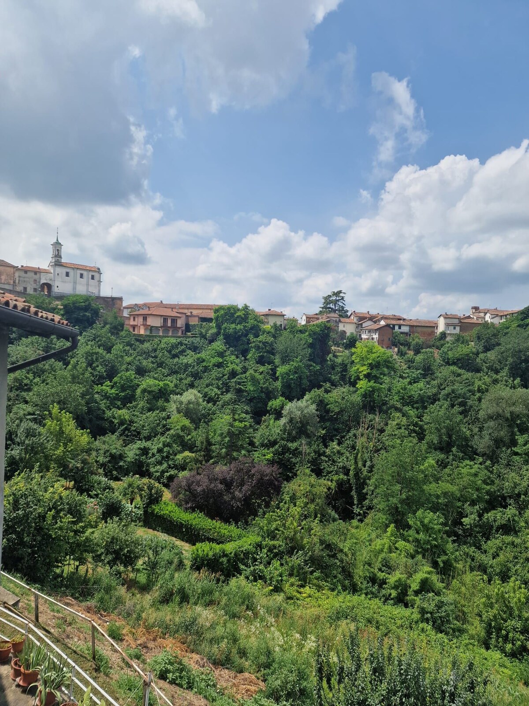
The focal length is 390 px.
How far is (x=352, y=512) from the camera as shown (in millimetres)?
25656

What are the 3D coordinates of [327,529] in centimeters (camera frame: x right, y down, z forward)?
(313, 879, 1950)

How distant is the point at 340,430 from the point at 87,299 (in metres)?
36.8

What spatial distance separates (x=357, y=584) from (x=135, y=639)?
10.6 meters

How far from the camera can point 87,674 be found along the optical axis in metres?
6.02

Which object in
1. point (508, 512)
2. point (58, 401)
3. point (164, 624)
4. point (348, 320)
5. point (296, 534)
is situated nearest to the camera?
point (164, 624)

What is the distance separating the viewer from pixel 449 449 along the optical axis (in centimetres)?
2834

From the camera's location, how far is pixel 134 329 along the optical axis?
5831 cm

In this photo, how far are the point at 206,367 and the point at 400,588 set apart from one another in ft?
101

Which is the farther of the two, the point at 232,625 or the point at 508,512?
the point at 508,512

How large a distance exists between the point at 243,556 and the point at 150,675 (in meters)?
10.5

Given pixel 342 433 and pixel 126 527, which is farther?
pixel 342 433

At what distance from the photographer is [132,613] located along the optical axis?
9469 mm

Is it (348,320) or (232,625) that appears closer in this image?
(232,625)

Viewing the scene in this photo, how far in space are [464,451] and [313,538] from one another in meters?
17.4

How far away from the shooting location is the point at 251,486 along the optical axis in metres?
21.1

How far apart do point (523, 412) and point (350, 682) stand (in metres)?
27.1

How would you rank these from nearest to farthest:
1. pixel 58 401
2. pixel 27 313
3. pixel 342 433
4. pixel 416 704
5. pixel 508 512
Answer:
pixel 27 313, pixel 416 704, pixel 508 512, pixel 58 401, pixel 342 433

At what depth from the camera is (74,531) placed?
1114 centimetres

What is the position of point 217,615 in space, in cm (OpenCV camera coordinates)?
(-125, 699, 1043)

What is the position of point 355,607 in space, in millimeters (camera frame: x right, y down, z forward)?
(2964, 8275, 12727)

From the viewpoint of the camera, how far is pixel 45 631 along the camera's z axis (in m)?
7.00

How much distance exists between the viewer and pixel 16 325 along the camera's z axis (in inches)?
191
